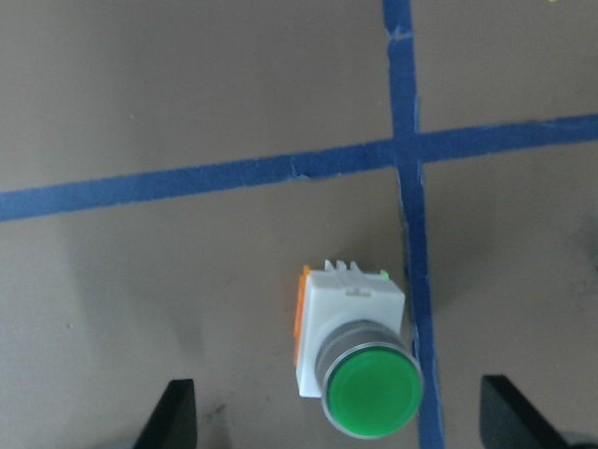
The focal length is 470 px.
The camera sees the button at x=361, y=355 at a depth of 0.12 m.
The distance from the camera to pixel x=220, y=2 comes out to 0.15 m.
Seen from the camera, pixel x=282, y=5 lies at a depth of 0.16 m.
Relative to the camera, pixel x=439, y=97 sits at a depth of 0.17 m.
